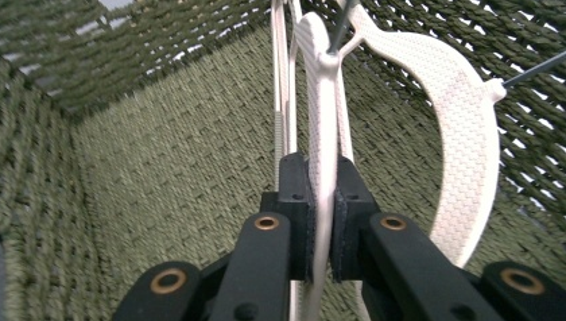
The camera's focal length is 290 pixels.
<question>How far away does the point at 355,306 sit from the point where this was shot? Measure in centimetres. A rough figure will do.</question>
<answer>I'd say 17cm.</answer>
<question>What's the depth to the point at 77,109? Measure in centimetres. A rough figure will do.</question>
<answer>Estimated at 26cm.</answer>
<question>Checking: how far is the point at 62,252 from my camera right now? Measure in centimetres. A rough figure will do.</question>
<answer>Maybe 17cm.</answer>
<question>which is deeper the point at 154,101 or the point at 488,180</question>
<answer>I'd go with the point at 154,101.</answer>
